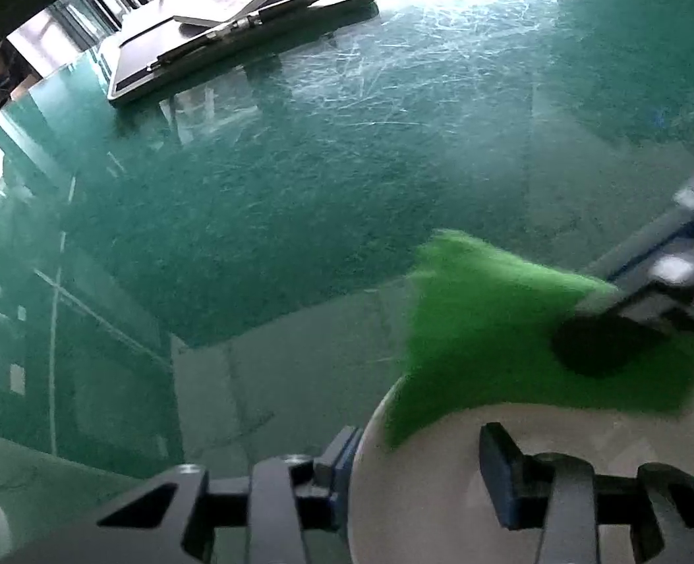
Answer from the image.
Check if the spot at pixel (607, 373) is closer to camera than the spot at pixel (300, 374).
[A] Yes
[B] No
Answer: A
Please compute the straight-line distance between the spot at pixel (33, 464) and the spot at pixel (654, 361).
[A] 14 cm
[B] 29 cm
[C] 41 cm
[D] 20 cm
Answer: B
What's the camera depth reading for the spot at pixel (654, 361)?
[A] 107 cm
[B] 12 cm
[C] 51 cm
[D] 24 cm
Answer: B
